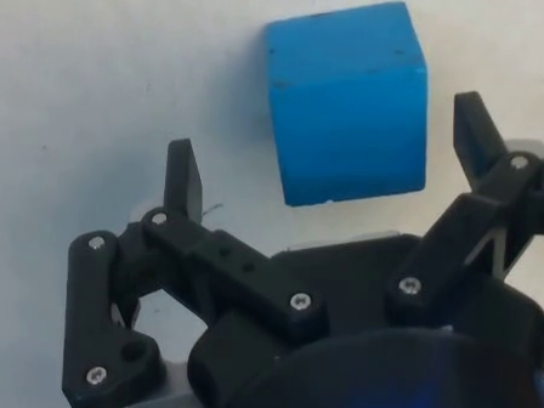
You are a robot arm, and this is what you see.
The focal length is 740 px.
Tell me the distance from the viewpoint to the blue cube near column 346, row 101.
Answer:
0.240 m
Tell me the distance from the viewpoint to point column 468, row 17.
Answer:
0.277 m
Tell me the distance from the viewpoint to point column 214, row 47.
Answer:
0.282 m
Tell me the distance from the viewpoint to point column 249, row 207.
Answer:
0.329 m
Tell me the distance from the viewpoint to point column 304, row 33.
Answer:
0.264 m
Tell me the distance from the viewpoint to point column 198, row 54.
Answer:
0.283 m
